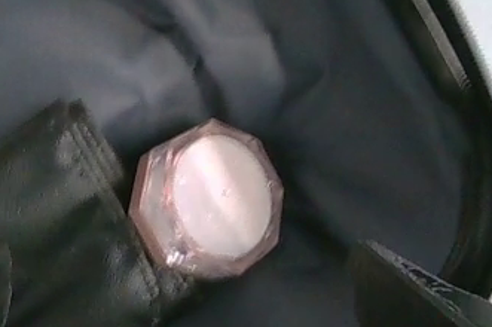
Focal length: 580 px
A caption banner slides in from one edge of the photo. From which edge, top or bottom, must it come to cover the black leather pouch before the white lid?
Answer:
bottom
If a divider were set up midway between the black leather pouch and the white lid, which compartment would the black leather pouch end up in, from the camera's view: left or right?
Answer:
left
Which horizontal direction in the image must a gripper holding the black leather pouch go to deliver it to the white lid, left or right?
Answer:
right
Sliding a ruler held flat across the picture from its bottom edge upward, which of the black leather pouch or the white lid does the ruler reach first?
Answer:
the black leather pouch
